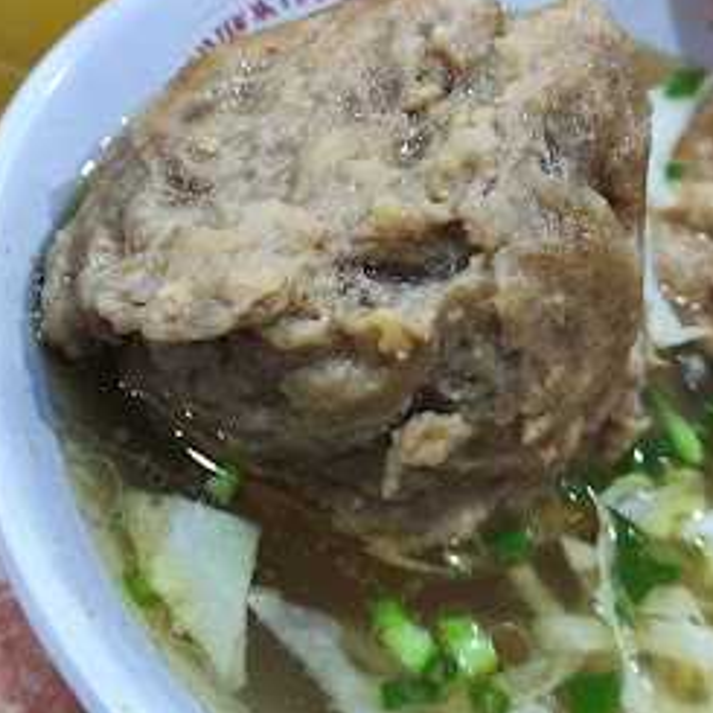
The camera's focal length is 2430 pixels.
1. Quick one: depth of the spot at (13, 167)?
Options: 0.190 meters | 0.341 meters
0.341 meters
2. Find out if the meat chunk in soup at (376, 251) is farther than 0.2 meters from the camera
Options: No | Yes
Yes
3. Q: distance between the spot at (336, 432) and the meat chunk in soup at (376, 251)?
Options: 0.013 meters | 0.026 meters
0.026 meters
